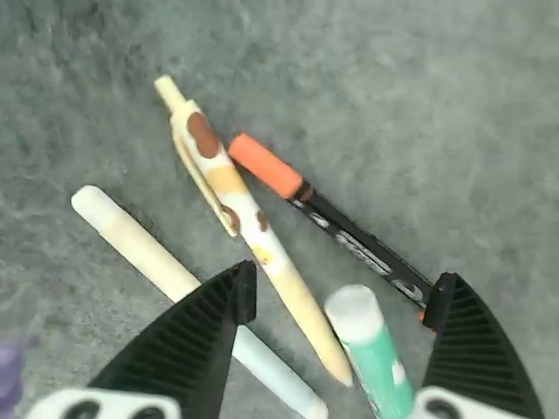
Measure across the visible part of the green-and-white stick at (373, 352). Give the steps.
Real span ≈ 1.8 cm
Edges: (352, 363), (393, 343)
Span in pixels = √((393 - 352)² + (363 - 343)²) = 46 px
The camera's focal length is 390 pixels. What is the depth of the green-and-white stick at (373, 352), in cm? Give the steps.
Depth = focal length × real span / span in pixels = 390 × 1.8 / 46 = 15.3 cm
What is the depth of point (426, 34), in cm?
12.8
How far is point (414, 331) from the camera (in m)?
0.167
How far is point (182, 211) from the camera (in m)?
0.146
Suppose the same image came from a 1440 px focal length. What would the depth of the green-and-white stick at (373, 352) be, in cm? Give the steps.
Depth = focal length × real span / span in pixels = 1440 × 1.8 / 46 = 56.3 cm
